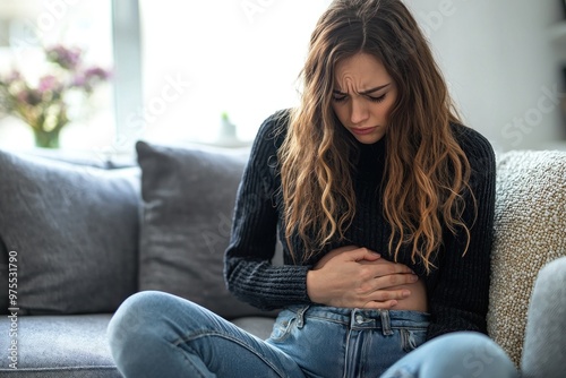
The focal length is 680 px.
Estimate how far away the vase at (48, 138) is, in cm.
237.7
